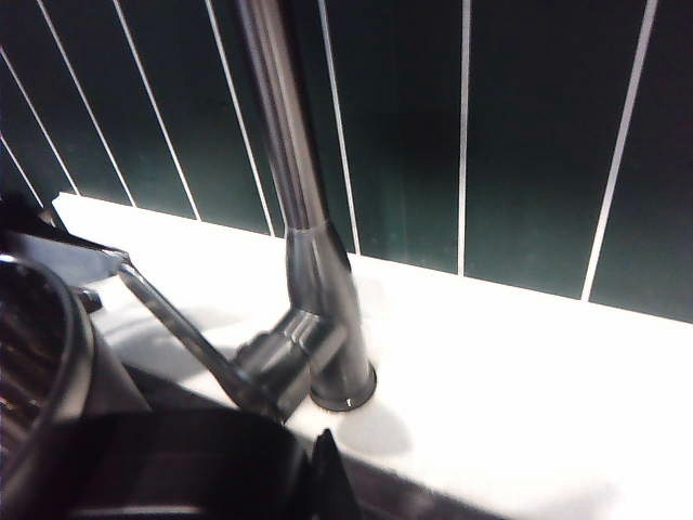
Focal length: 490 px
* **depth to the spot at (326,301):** 275 millimeters
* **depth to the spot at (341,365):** 309 millimeters
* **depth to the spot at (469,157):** 283 millimeters
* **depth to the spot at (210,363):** 252 millimeters
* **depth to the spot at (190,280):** 461 millimeters
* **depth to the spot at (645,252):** 270 millimeters
